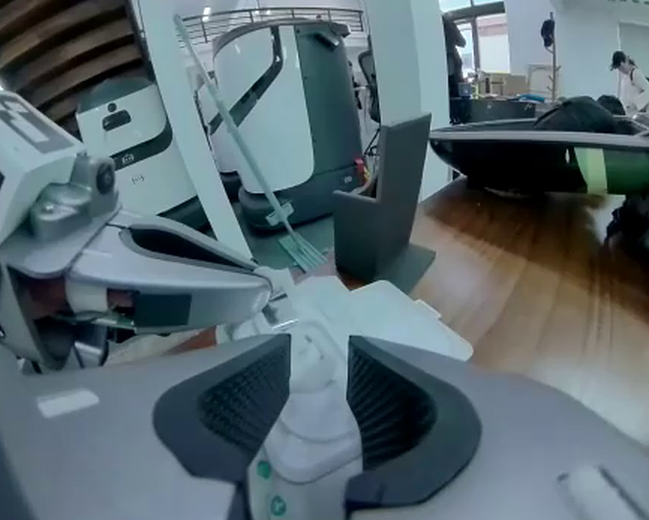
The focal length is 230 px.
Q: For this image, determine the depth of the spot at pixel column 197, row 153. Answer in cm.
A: about 60.8 cm
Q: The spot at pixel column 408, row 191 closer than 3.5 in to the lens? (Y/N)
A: N
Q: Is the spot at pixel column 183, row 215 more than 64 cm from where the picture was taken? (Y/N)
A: Y
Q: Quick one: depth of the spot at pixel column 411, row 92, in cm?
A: about 69.8 cm
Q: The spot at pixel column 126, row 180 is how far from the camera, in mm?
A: about 960 mm
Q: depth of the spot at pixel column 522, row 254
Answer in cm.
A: about 22.5 cm
